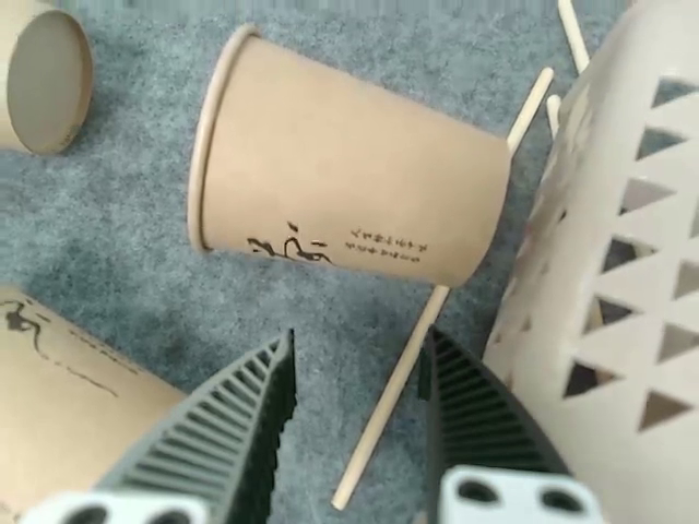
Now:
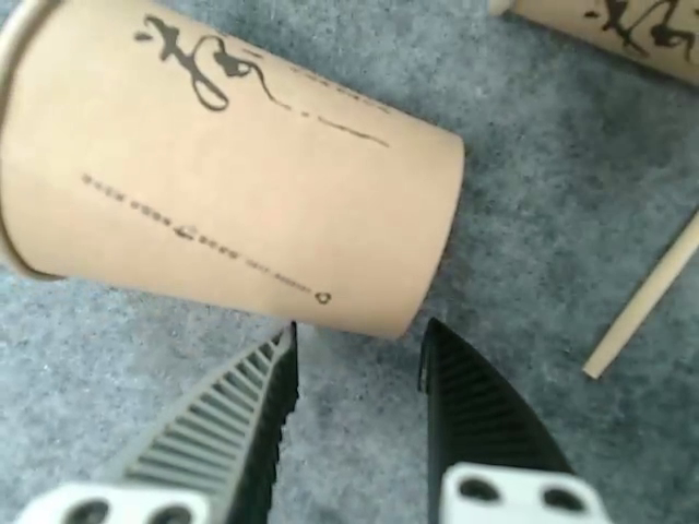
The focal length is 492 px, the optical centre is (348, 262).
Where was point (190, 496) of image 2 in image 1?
on the gripper
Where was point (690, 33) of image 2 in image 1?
[318, 252]
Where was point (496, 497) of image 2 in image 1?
on the gripper
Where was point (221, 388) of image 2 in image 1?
on the gripper
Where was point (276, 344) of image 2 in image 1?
on the gripper
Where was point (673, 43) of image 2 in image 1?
[315, 258]
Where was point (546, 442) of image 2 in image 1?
on the gripper
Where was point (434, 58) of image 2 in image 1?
[188, 276]
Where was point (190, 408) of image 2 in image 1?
on the gripper
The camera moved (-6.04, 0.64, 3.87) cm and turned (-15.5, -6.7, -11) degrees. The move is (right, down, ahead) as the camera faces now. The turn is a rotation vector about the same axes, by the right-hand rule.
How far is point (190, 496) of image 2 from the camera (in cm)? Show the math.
In image 1: it moves with the camera, so can't triangulate
Depth ≈ 7.2 cm
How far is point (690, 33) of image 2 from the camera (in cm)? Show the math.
In image 1: (318, 252)
Lens distortion: small
Corrected for the turn = (318, 252) rotated by (15.5, 6.7, 11) degrees = (391, 115)
Parallax in x = 391 − 690 = -299 px
Pixels from centre = 391 − 348 = 43 px
Depth = (focal length × move right − pixels from centre × move ahead) ÷ parallax = (492 × (-6.04) − 43 × 3.87) ÷ (-299) = (-2971.68 − 166.41) ÷ (-299) = -3138.09 ÷ (-299) = 10.5 cm
